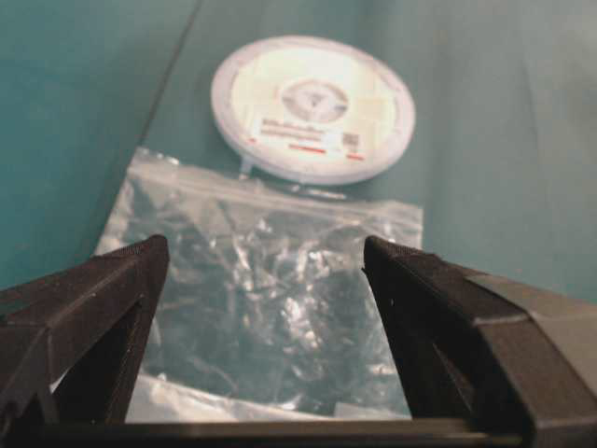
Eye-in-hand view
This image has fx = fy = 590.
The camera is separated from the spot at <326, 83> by 52.5 centimeters.
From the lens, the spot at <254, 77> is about 51.5 centimeters away.
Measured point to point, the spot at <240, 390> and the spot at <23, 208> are 20.2 centimeters apart.
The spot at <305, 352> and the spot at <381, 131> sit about 21.4 centimeters from each other.
